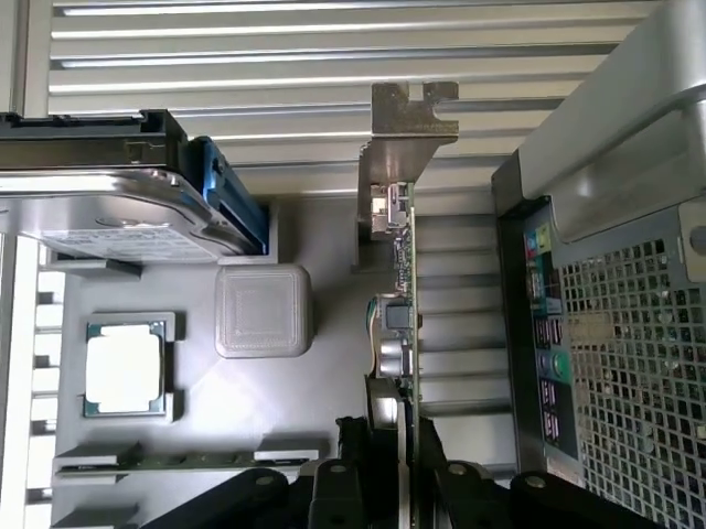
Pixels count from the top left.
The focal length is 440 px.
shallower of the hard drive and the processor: The hard drive
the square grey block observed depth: 13cm
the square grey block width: 3cm
